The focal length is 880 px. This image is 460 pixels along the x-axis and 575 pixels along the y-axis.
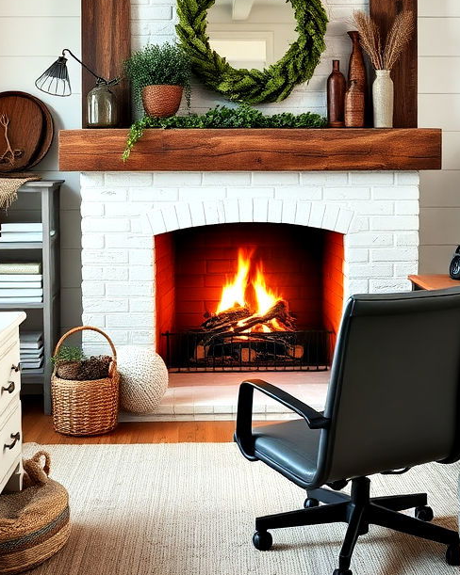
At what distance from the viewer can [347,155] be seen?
433 centimetres

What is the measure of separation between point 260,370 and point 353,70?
1.72 metres

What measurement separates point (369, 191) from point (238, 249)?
38.6 inches

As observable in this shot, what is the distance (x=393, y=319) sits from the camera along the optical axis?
2.47 m

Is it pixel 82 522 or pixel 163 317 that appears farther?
pixel 163 317

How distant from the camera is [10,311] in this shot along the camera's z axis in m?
4.68

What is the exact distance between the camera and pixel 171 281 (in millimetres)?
5115

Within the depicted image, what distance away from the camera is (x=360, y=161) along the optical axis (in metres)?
4.34

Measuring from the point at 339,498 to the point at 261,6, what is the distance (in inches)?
102

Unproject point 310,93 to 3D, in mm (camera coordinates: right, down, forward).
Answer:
(423, -1020, 4547)

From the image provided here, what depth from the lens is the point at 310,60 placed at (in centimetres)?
441

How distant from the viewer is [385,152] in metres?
4.34

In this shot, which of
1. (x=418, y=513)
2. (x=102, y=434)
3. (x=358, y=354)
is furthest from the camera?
(x=102, y=434)

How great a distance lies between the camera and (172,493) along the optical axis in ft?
11.4

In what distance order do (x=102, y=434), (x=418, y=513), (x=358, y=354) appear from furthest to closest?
(x=102, y=434) > (x=418, y=513) > (x=358, y=354)

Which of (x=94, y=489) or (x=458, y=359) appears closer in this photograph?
(x=458, y=359)

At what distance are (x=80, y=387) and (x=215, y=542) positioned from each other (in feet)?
4.57

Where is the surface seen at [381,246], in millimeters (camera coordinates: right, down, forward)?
(782, -215, 4512)

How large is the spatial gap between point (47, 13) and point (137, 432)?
226 cm

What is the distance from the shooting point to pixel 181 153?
14.1 feet

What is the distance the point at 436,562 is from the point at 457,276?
1443mm

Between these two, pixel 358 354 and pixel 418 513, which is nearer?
pixel 358 354

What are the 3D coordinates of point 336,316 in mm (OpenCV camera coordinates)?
(584, 158, 4787)
